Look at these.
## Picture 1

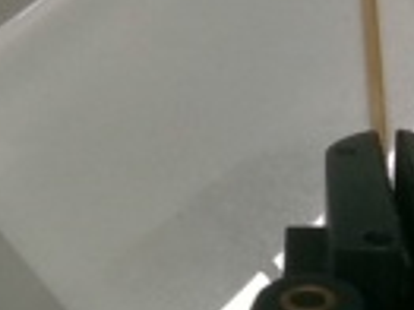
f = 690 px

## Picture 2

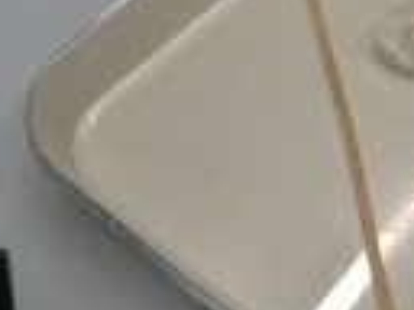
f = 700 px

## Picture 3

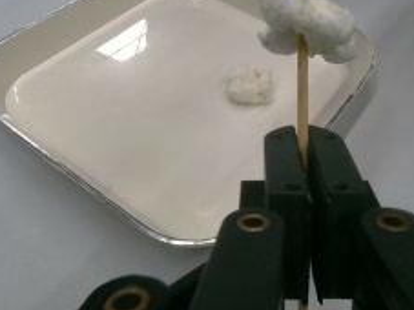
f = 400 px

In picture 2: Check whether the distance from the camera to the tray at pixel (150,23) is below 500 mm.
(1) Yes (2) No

(1)

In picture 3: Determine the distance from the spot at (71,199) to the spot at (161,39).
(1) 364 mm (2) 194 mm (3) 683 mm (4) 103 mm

(4)

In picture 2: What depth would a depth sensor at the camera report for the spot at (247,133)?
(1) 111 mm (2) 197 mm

(2)

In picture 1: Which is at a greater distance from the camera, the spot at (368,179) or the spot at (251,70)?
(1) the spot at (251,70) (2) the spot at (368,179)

(1)

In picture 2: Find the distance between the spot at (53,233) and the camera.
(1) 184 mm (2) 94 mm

(1)

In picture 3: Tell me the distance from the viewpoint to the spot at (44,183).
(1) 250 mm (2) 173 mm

(2)

